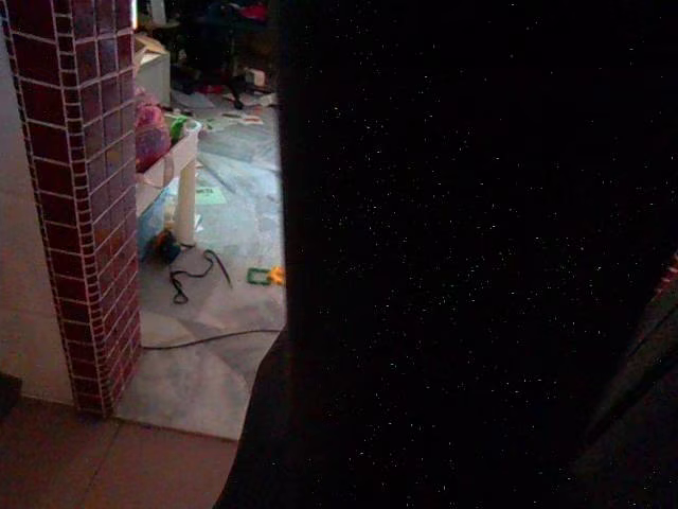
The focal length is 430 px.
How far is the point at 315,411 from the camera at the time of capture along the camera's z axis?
6.6 centimetres

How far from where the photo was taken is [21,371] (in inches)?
31.74

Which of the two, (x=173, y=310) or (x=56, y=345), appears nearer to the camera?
(x=56, y=345)

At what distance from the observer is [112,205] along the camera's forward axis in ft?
2.18

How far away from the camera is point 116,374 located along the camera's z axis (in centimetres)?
84.4

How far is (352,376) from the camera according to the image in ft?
0.21

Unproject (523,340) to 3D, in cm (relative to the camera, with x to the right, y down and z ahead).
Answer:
(2.6, 1.2, 6.0)

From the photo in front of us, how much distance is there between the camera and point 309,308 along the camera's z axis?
0.06 meters

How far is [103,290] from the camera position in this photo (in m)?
0.70

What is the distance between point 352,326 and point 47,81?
1.900 feet

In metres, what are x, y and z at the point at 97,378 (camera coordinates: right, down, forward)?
(-0.443, 0.230, 0.785)

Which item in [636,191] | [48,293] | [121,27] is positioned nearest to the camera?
[636,191]

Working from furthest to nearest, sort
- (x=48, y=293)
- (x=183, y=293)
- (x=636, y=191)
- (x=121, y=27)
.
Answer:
(x=183, y=293)
(x=48, y=293)
(x=121, y=27)
(x=636, y=191)

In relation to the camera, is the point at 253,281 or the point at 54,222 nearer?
the point at 54,222

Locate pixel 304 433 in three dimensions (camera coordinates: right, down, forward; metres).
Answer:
(-0.006, 0.029, 0.069)

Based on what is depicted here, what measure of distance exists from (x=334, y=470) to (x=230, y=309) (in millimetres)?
1155

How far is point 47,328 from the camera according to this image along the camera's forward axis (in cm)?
72.7

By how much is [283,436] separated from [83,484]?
2.953 feet

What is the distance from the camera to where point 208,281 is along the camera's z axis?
1.24 meters

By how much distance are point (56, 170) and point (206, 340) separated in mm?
615

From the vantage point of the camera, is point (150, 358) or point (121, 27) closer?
point (121, 27)

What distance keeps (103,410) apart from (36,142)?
55.2 centimetres

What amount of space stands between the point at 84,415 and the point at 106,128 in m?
0.59
